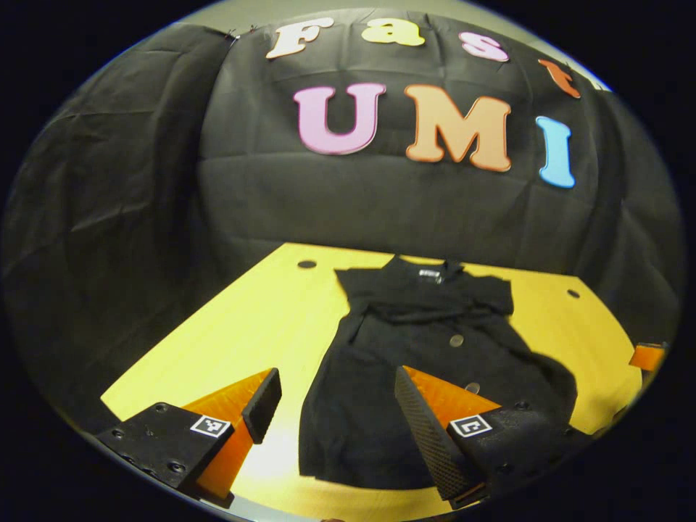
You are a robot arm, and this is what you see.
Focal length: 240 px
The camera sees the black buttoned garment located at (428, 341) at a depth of 32.8 cm.
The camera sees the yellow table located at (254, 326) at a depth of 36.0 cm.
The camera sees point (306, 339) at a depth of 34.4 cm.
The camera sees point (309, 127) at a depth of 66.0 cm.
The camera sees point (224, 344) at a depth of 31.1 cm.
